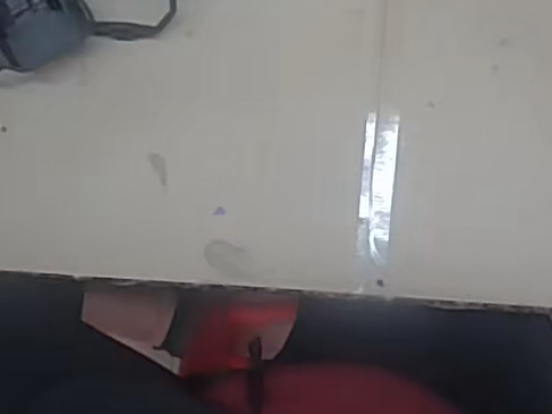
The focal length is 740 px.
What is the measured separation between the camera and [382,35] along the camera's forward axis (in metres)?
0.391

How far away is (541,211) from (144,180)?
0.202 metres

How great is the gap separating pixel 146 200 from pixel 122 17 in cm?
9.5

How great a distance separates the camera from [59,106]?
0.406 meters

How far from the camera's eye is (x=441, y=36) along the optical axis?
1.279 feet

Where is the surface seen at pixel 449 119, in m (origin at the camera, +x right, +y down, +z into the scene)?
(0.085, -0.042, 0.384)

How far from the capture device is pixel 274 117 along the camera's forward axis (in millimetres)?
394

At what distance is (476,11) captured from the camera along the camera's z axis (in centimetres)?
39.0

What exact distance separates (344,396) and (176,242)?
0.448 ft

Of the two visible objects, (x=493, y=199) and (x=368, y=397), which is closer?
(x=493, y=199)

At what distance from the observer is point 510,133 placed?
381mm

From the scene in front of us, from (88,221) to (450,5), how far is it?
0.216 metres

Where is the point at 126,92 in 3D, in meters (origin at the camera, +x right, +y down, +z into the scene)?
(-0.081, -0.060, 0.402)

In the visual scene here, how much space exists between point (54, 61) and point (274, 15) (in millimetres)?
121

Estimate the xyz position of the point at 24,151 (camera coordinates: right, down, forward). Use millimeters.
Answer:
(-138, -30, 402)

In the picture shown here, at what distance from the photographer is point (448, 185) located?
1.255ft

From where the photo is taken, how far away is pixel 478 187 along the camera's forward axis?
15.00 inches

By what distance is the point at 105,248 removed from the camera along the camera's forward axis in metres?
0.394

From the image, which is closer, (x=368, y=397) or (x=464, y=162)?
(x=464, y=162)

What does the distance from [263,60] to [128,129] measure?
8.0 cm
